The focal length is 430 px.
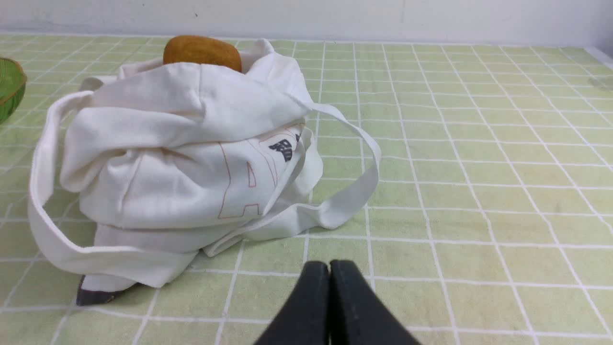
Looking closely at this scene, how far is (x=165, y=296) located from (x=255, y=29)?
1.736 ft

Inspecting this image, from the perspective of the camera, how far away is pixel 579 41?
69.2cm

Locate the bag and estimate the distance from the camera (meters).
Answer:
[182,157], 0.216 meters

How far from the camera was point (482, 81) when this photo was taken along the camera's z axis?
0.554 metres

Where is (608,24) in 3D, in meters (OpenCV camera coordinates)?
(0.470, -0.237, 0.674)

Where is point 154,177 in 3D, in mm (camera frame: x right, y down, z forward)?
(-73, 0, 211)

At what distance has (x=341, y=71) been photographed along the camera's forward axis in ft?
1.863

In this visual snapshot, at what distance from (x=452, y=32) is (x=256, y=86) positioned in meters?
0.564

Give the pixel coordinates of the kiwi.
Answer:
(201, 51)

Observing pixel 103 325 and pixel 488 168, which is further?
pixel 488 168

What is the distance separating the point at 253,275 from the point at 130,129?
121mm

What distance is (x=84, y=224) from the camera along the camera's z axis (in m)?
0.310

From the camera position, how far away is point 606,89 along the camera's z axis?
1.794ft

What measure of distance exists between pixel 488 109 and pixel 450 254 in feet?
0.825

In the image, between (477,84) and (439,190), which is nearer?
(439,190)

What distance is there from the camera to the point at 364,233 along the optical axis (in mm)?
311

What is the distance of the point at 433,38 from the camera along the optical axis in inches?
27.33

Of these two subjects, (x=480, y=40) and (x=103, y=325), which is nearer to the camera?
(x=103, y=325)

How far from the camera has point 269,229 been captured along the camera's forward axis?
29.2 centimetres
